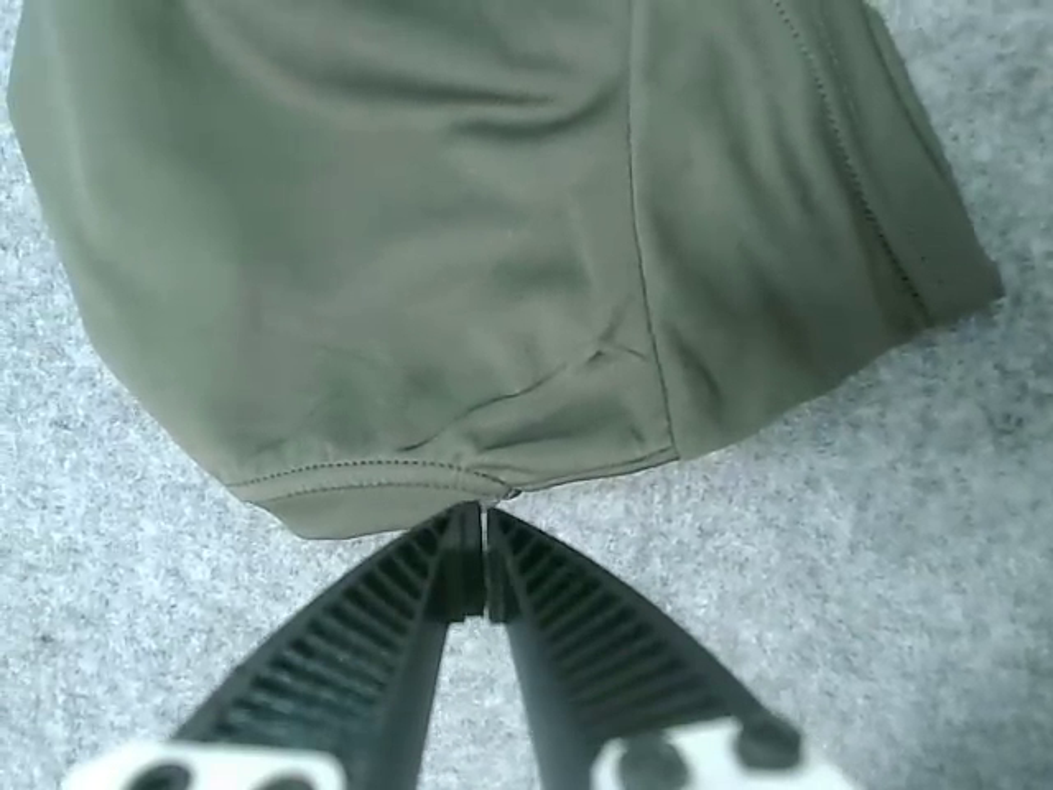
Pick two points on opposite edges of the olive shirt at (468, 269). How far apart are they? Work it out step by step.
True size ≈ 27.0 cm
Edge pixels: (66, 269), (996, 269)
Size in the image = 996 − 66 = 930 px
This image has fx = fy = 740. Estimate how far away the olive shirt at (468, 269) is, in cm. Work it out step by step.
Depth = focal length × true size ÷ size in the image = 740 × 27.0 ÷ 930 = 21.5 cm
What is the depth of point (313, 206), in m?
0.23
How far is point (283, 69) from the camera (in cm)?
23.6
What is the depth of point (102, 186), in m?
0.23
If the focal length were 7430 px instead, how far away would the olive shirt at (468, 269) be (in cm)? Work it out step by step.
Depth = focal length × true size ÷ size in the image = 7430 × 27.0 ÷ 930 = 215.7 cm
